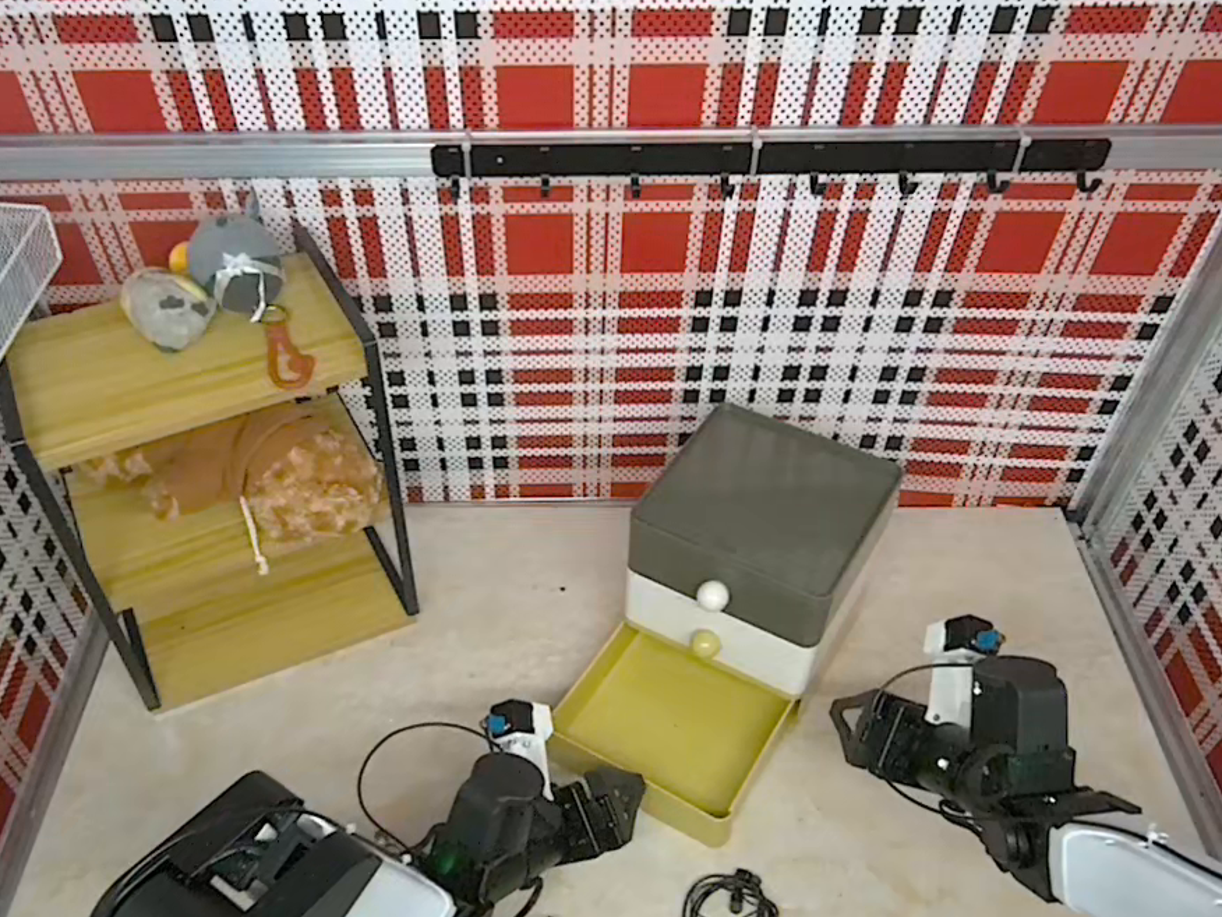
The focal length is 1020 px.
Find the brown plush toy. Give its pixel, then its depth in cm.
(300, 473), 89.9 cm
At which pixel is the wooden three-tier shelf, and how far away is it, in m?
(222, 518), 0.968 m
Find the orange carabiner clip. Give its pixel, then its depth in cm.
(302, 371), 86.8 cm
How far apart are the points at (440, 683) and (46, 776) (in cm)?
42.3
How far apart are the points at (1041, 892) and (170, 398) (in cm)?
75.6
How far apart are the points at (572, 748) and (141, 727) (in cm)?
45.2
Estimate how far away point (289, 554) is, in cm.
96.3
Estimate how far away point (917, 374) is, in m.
1.148
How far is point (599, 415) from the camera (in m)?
1.205
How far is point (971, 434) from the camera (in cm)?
120.9
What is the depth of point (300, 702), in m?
1.074
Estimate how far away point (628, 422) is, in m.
1.207
